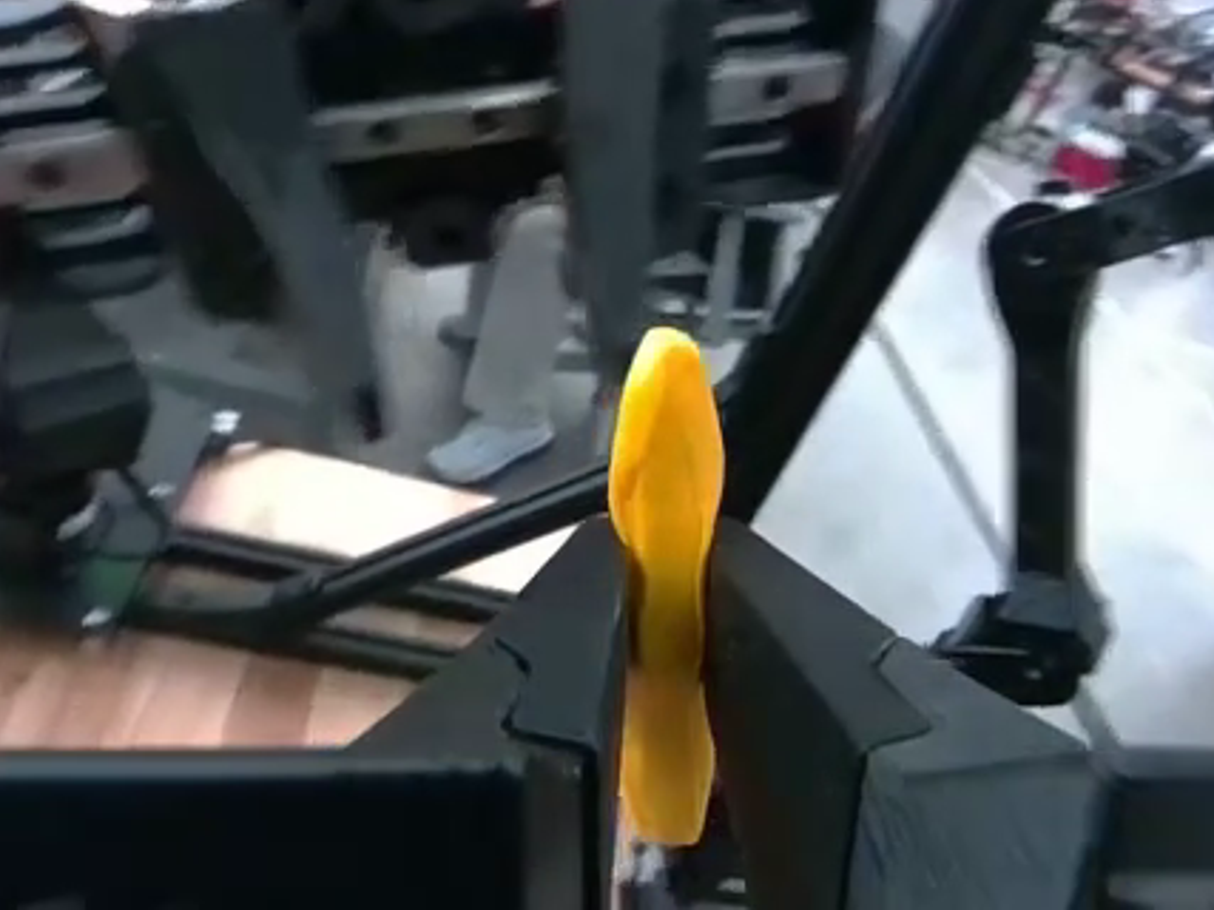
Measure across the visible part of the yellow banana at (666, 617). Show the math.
Physical size ~ 6.3 cm
Edges: (666, 328), (666, 848)
Size in pixels = 848 - 328 = 520 px
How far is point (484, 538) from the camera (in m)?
0.510
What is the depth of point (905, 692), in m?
0.066
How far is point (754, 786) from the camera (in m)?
0.084
